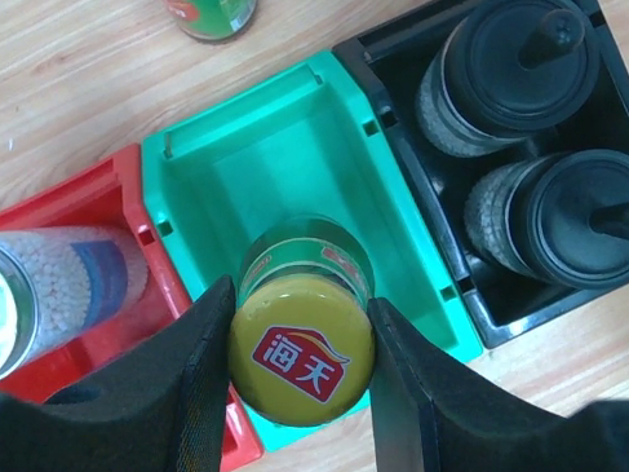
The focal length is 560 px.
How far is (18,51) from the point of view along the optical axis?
0.349 m

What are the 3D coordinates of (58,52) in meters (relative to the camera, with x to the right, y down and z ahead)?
(-0.161, -0.115, 0.349)

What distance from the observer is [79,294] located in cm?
25.3

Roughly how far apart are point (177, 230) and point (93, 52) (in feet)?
0.498

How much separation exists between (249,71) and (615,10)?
23.1 centimetres

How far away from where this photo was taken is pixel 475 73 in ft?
0.782

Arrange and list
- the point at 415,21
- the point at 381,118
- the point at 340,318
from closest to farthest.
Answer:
the point at 340,318 → the point at 381,118 → the point at 415,21

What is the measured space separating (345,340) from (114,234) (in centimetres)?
24.2

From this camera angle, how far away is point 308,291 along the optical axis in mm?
119

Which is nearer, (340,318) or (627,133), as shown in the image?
(340,318)

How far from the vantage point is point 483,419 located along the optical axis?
71 mm

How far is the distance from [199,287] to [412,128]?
6.39 inches

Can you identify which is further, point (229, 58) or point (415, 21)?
point (229, 58)

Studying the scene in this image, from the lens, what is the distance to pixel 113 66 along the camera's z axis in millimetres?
349

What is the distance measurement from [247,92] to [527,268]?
17.8cm

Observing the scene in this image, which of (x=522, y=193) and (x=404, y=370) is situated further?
(x=522, y=193)

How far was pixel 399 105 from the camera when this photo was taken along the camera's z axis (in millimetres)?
334

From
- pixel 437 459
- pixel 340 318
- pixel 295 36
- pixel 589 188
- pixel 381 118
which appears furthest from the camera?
pixel 295 36

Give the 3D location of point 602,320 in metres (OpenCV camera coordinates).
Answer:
(0.183, 0.053, 0.353)

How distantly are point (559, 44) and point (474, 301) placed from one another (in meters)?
0.127

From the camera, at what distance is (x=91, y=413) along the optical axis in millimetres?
70

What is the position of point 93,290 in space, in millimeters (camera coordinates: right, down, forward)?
(-106, 26, 268)

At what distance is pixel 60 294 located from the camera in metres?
0.236
